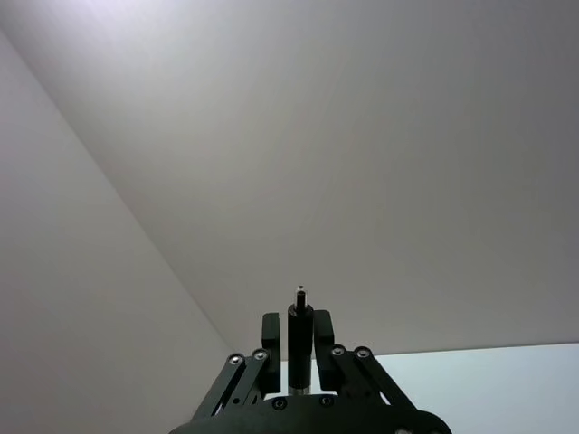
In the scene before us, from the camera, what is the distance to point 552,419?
0.424 meters

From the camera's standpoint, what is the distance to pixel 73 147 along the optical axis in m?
0.828

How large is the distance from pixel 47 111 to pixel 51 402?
0.616 m

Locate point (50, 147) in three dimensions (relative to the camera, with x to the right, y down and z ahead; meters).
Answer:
(-0.529, -0.156, 0.789)

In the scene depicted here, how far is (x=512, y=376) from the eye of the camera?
0.498 m

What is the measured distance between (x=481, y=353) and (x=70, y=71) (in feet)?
3.170

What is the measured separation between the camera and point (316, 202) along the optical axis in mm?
605

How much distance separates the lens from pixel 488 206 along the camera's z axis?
1.512 ft

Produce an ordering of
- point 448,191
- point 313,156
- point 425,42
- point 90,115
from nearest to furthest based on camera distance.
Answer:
point 425,42
point 448,191
point 313,156
point 90,115

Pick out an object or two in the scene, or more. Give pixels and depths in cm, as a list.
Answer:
- pen [298, 316]: 16.3 cm

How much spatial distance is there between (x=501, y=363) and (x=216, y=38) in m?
0.655

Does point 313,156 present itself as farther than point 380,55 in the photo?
Yes

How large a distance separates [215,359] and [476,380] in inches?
26.12

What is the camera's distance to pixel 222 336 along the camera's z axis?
99.3 cm

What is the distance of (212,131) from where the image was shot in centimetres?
64.6

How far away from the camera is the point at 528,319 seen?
0.508m

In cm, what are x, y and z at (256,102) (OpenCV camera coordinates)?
(-4.9, -18.4, 56.9)

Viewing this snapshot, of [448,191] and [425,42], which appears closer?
[425,42]
